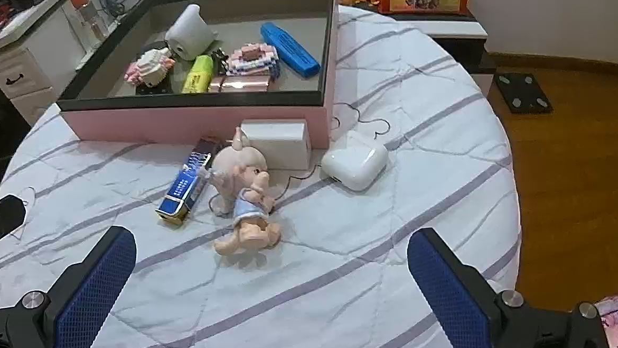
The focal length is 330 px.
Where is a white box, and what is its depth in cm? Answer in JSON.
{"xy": [282, 142], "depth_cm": 23.4}
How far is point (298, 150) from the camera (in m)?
0.24
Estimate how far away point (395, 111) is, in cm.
27.4
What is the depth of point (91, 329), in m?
0.07
